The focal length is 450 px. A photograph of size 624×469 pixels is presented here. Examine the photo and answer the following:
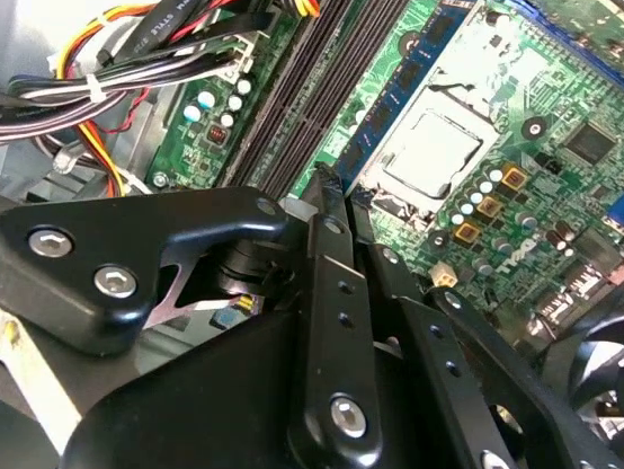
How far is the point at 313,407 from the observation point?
0.203 feet

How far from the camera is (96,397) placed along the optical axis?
0.208 ft

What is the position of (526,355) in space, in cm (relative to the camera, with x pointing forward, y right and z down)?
(23.8, 11.3, 6.4)

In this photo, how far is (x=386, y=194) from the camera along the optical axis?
0.233m

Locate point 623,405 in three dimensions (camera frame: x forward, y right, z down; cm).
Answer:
(18.5, 12.7, 7.0)

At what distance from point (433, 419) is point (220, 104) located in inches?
6.85

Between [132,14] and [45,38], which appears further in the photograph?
[45,38]

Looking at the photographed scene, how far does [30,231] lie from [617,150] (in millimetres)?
255

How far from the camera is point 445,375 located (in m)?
0.080

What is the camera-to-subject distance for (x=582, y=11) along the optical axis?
0.145 meters

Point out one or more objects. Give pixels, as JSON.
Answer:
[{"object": "cables", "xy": [167, 64]}]

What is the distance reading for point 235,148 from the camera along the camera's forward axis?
0.217 meters

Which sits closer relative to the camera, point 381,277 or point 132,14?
point 381,277

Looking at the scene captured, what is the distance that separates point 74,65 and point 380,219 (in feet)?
0.569

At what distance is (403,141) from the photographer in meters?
0.217

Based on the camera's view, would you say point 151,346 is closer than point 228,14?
No

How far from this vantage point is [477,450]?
67mm

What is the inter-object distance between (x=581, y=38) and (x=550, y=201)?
0.297 ft
